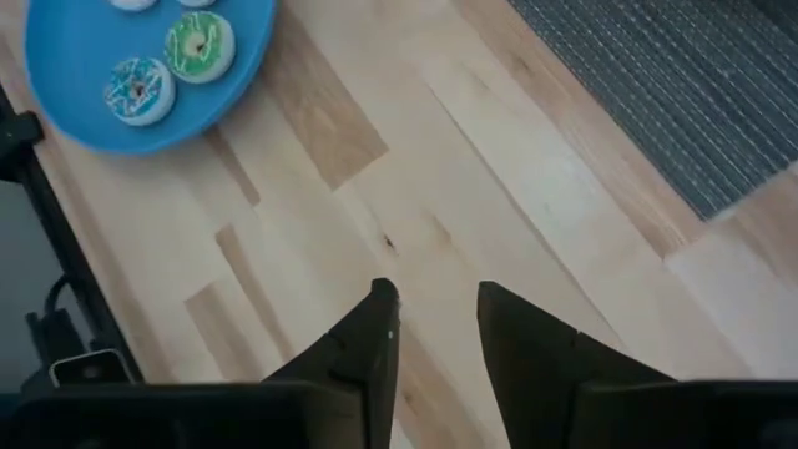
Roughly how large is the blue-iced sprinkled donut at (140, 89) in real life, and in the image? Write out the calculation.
True size ≈ 4.8 cm
Opposite edges: (139, 59), (139, 125)
Size in the image = 125 - 59 = 66 px
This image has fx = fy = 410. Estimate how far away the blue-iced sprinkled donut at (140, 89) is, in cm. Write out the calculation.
Depth = focal length * true size / size in the image = 410 * 4.8 / 66 = 29.8 cm
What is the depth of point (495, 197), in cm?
24.1
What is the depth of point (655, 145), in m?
0.225
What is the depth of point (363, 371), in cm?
6.2
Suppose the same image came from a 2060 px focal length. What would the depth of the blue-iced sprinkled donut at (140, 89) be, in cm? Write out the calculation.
Depth = focal length * true size / size in the image = 2060 * 4.8 / 66 = 149.8 cm
